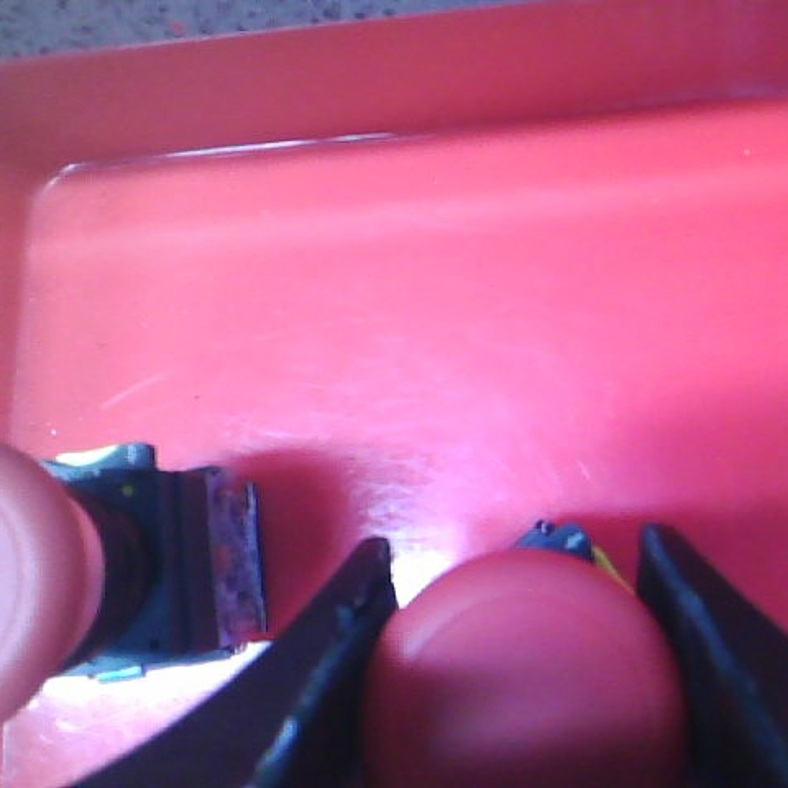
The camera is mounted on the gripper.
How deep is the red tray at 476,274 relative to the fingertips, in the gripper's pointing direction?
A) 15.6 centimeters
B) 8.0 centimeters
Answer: B
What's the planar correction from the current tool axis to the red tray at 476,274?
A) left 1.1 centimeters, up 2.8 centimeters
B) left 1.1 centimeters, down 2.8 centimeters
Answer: A
